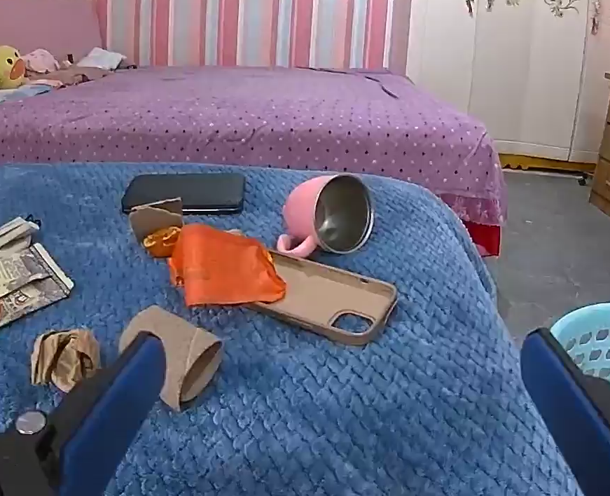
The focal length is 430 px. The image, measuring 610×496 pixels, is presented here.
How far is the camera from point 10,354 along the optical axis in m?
0.270

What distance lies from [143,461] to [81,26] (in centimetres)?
317.2

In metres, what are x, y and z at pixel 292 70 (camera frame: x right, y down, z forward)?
(-0.087, -1.053, 2.422)

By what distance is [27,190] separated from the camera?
1.713 ft

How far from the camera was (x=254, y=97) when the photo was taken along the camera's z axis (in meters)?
1.411

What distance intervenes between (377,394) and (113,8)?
11.086 ft

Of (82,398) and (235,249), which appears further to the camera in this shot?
(235,249)

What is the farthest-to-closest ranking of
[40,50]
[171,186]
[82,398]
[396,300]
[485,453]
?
[40,50]
[171,186]
[396,300]
[485,453]
[82,398]

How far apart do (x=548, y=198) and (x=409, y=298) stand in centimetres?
212.4

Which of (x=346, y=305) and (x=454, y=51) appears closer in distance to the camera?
(x=346, y=305)

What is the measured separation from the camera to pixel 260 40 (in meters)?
2.779

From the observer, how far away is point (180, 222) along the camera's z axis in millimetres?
426

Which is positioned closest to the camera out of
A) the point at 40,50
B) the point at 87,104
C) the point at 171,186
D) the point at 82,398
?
the point at 82,398

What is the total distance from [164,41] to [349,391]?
3159 millimetres

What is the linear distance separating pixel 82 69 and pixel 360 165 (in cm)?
194.6

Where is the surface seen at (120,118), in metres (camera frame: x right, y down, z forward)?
(-0.546, -0.363, 1.141)

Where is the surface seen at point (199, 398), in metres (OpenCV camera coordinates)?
(-0.068, 0.097, 0.259)

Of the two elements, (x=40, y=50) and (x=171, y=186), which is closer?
(x=171, y=186)

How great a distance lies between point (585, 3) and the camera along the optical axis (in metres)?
1.982

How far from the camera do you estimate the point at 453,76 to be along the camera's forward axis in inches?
89.69

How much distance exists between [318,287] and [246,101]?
1.060 meters

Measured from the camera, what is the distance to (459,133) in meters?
1.081

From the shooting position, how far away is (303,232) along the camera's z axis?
1.363 ft
